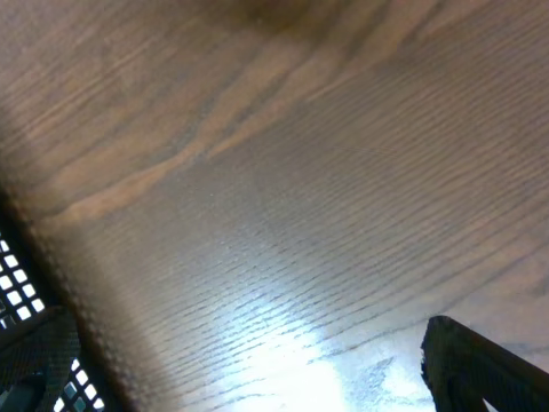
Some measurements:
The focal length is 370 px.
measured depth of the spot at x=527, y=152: 237 mm
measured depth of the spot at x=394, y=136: 241 mm
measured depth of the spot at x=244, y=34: 239 mm
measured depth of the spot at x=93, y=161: 258 mm
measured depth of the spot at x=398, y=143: 242 mm
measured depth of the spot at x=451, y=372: 86 mm
